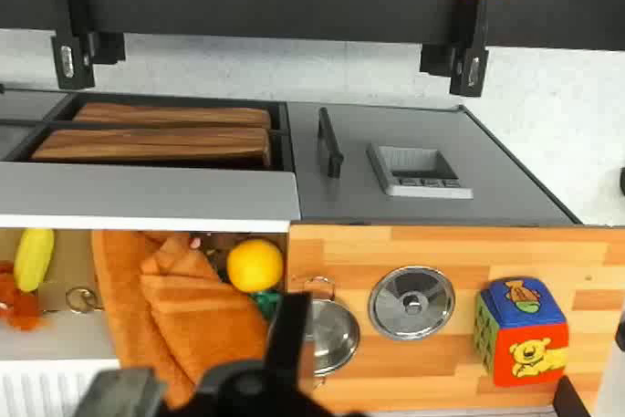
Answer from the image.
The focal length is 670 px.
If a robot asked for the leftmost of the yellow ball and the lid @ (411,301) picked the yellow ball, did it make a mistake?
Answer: no
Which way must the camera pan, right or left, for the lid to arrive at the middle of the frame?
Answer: right
